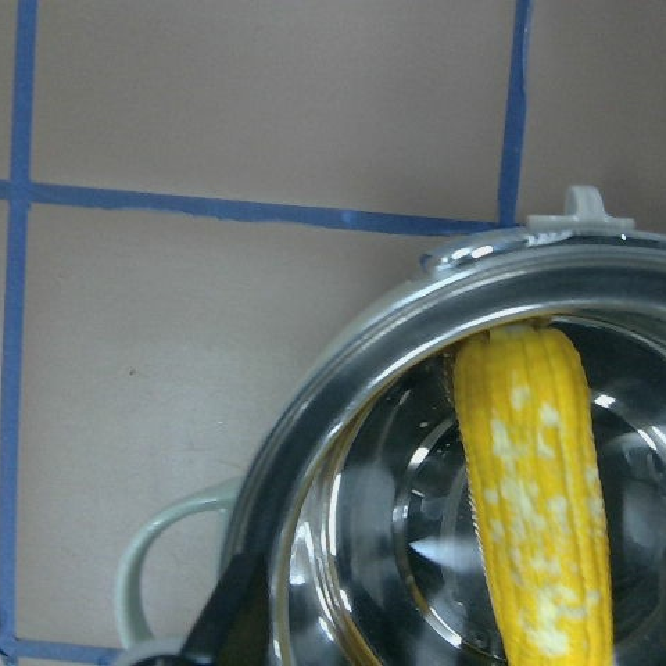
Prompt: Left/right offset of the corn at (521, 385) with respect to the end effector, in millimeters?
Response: Roughly 28 mm right for the corn at (521, 385).

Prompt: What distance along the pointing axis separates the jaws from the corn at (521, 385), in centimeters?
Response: 7.8 cm along the approach axis.

